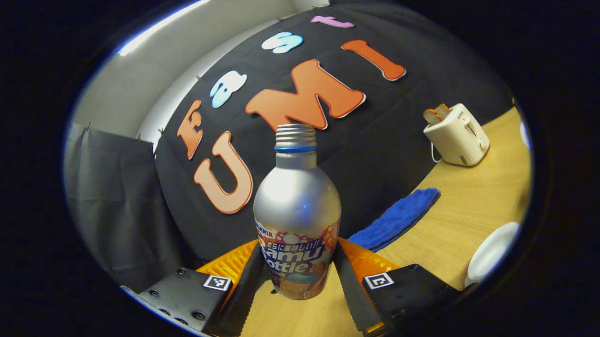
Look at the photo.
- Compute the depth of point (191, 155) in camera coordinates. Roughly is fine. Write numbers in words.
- sixty-four centimetres
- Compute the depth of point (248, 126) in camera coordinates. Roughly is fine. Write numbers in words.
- fifty-one centimetres
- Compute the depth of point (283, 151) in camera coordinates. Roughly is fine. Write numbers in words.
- ten centimetres
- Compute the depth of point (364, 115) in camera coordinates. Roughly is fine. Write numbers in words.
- forty-four centimetres
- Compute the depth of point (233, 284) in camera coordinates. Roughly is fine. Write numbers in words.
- six centimetres
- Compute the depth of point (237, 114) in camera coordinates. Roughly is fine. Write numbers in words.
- fifty-four centimetres
